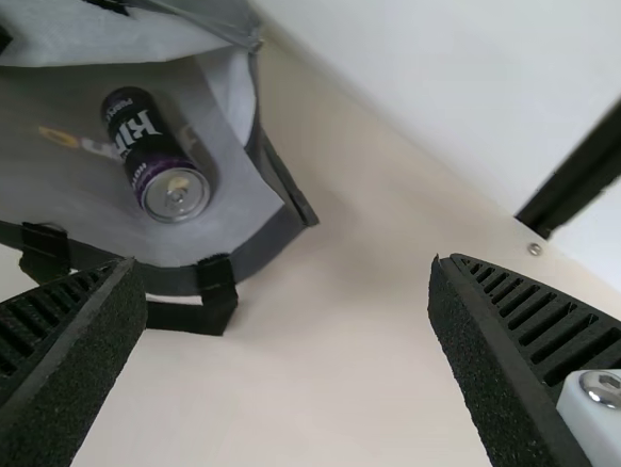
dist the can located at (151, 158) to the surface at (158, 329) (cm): 14.6
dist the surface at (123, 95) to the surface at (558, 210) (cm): 42.6
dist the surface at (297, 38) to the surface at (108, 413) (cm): 44.5
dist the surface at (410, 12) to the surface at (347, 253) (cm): 22.6
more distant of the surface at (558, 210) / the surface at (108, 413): surface at (558, 210)
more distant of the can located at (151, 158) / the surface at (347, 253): surface at (347, 253)
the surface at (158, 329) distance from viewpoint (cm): 36.2
